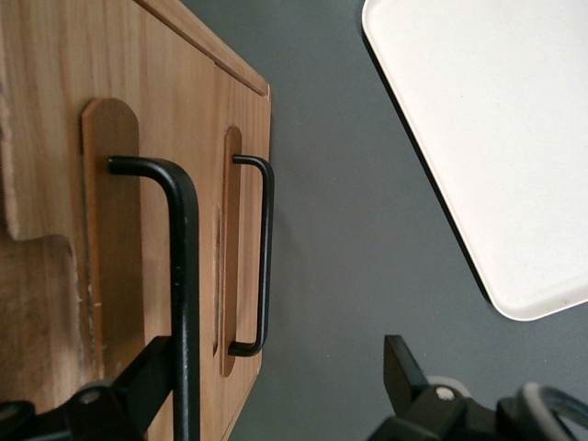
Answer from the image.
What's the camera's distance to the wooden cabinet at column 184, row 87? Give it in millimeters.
The wooden cabinet at column 184, row 87 sits about 195 millimetres away.

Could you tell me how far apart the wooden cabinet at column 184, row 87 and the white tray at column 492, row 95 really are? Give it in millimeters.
I'd say 312 millimetres.

